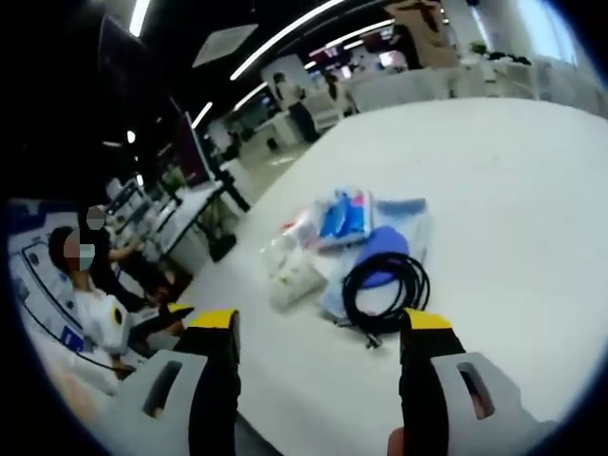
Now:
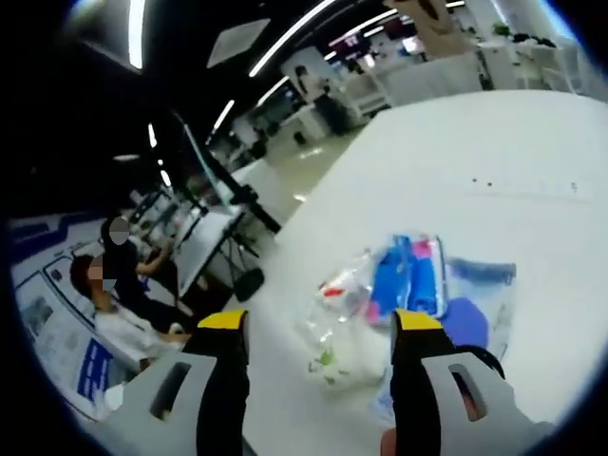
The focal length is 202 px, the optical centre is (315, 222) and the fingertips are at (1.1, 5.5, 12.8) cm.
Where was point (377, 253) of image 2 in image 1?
[323, 203]
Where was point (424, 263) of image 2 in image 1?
[356, 207]
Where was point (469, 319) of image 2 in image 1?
[392, 239]
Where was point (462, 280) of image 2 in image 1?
[385, 216]
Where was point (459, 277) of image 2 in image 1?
[383, 215]
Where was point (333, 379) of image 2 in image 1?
[287, 279]
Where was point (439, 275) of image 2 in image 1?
[367, 213]
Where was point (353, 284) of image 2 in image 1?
[304, 220]
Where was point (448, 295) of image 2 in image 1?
[374, 225]
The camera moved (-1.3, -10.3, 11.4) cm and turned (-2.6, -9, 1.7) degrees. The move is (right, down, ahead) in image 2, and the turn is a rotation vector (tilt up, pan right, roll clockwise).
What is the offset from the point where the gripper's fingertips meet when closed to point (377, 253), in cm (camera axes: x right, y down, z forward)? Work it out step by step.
Match in image 1: (323, 203)
Lens distortion: small
Without the rotation = (323, 203) rotated by (2.6, 9, -1.7) degrees = (355, 193)
Parallax in y = 193 − 253 = -60 px
Pixels from centre = 193 − 222 = -29 px
Depth = (focal length × move down − pixels from centre × move ahead) / parallax = (202 × (-10.3) − (-29) × 11.4) / (-60) = (-2080.6 − (-330.6)) / (-60) = -1750 / (-60) = 29.2 cm
Right of the camera ≈ 9.3 cm
Down from the camera ≈ 4.8 cm
From the fingertips = (right, down, depth) − fingertips = (9.3, 4.8, 29.2) − (1.1, 5.5, 12.8) = (8.2, -0.7, 16.4) cm
Between the fingers? no
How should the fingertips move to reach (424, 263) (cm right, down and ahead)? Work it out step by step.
Match in image 1: (356, 207)
Lens distortion: too large to triangulate
Estimated depth ≈ 24.1 cm
Right of the camera ≈ 14.7 cm
Down from the camera ≈ 5.6 cm
From the fingertips = (right, down, depth) − fingertips = (14.7, 5.6, 24.1) − (1.1, 5.5, 12.8) = (13.6, 0.1, 11.3) cm
Between the fingers? no
